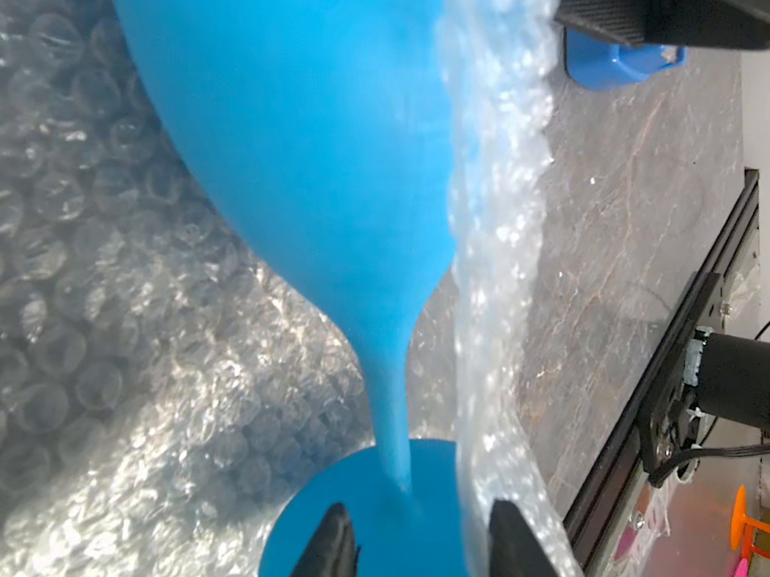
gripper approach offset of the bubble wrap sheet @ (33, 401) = 13 millimeters
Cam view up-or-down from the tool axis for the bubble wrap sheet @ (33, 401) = Up
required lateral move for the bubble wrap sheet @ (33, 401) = Left
